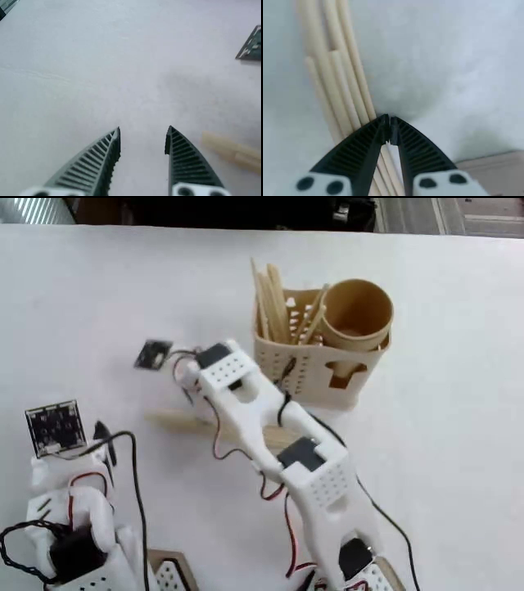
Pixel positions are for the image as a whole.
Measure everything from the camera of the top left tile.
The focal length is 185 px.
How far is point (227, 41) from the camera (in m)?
0.246
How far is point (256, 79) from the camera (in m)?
0.217
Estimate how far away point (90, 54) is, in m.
0.265
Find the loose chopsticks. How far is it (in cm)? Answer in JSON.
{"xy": [229, 146], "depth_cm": 18.8}
